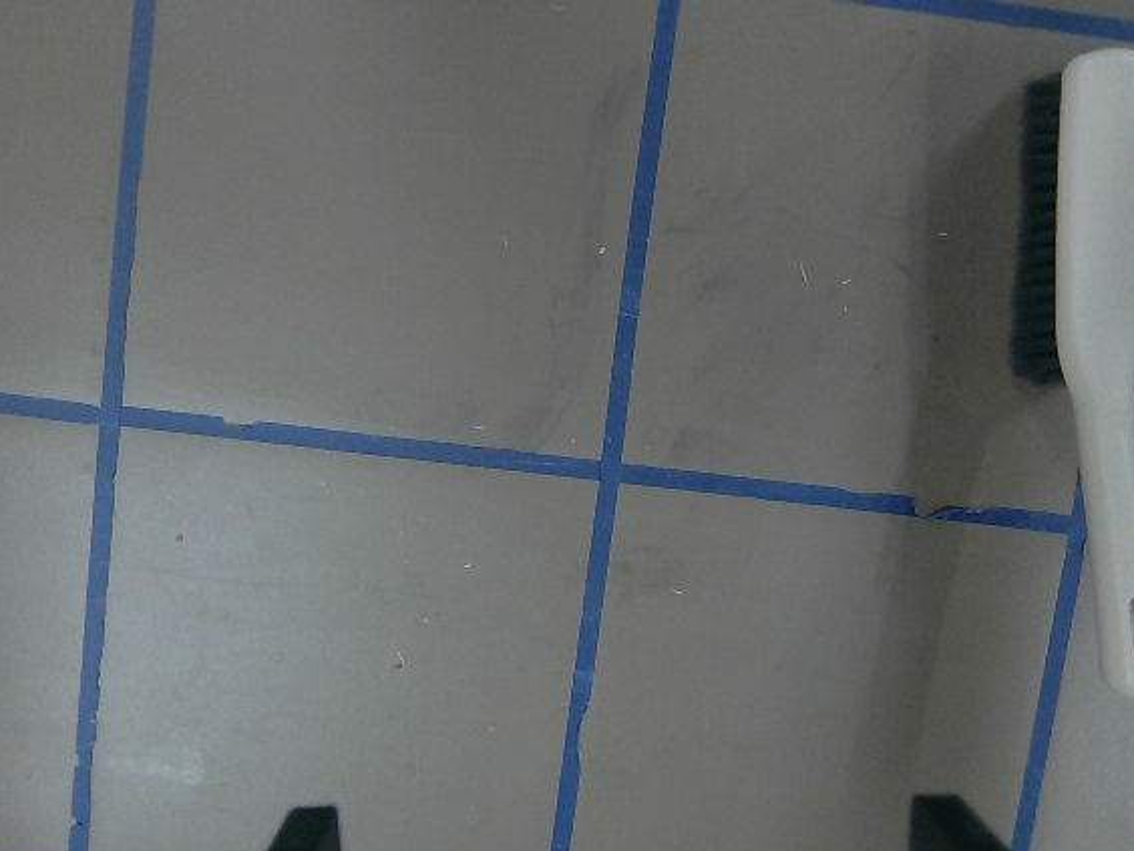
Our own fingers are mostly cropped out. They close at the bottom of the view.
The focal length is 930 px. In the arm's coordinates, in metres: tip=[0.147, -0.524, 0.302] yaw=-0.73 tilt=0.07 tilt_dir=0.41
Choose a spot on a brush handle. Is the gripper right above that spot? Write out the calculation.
Brush handle: pixel (1118, 544)
Spot straight below the gripper: (561, 576)
Error right in the picture ~ 0.232 m
Error up in the picture ~ 0.020 m
Picture right, in the arm's axes = (cos(yaw), sin(yaw)) = (cos(-0.73), sin(-0.73)) = (0.745, -0.667)
Picture up, in the arm's axes = (-sin(yaw), cos(yaw)) = (0.667, 0.745)
Move = error right * picture right + error up * picture up = 0.232 * (0.745, -0.667) + 0.020 * (0.667, 0.745) = (0.186, -0.140) m
New position = tip + move = (0.147, -0.524) + (0.186, -0.140) = (0.333, -0.664) m
Length of the move = sqrt(0.186**2 + (-0.140)**2) = 0.233 m
Lined up (within 0.02 m)? 0.233 >= 0.02, so no
